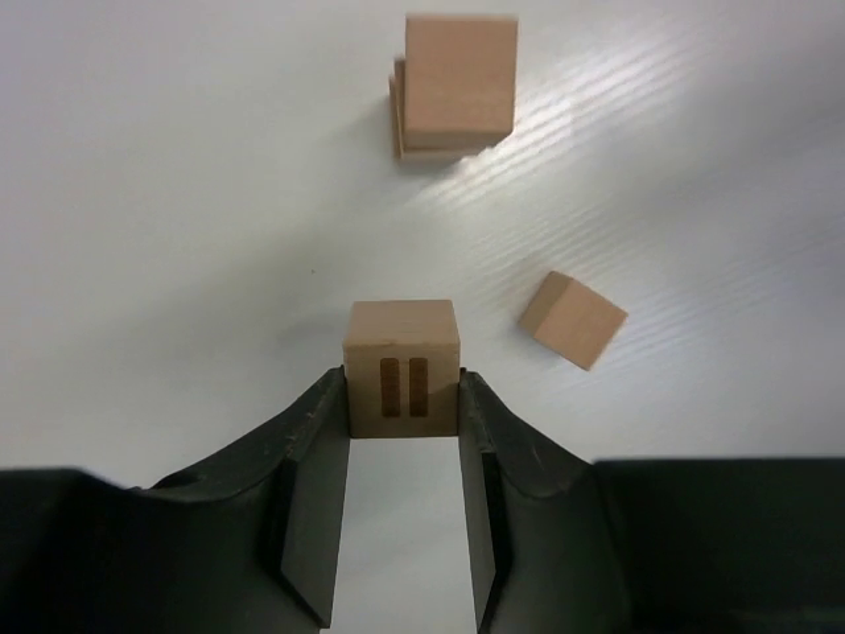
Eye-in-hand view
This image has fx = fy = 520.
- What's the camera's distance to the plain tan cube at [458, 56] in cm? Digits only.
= 13
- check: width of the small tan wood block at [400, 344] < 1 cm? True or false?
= False
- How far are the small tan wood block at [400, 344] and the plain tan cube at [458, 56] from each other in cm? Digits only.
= 8
